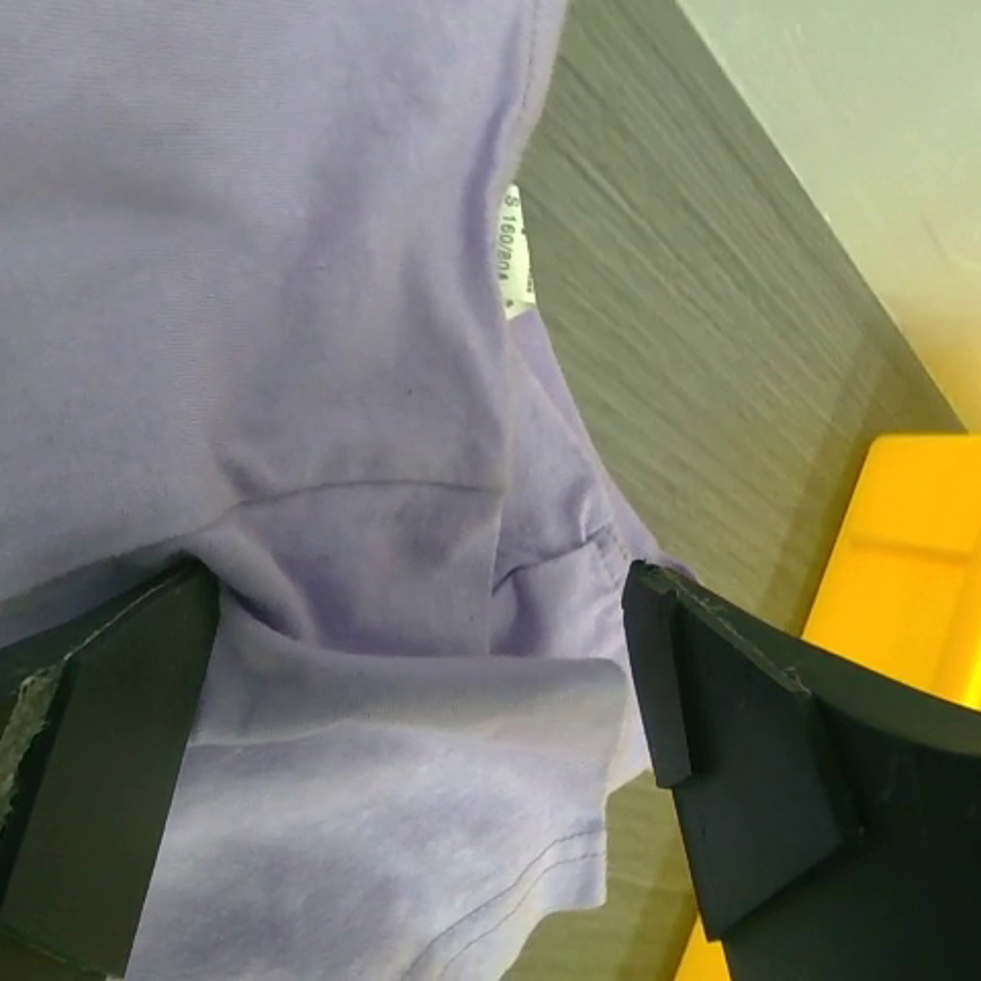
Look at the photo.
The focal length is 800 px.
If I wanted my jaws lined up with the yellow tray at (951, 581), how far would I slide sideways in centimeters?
17.0 centimetres right.
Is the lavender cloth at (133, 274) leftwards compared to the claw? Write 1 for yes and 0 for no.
1
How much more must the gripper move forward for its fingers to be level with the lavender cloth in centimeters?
3.1 centimetres.
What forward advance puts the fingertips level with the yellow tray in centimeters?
6.0 centimetres.
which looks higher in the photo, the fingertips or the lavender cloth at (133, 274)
The lavender cloth at (133, 274).
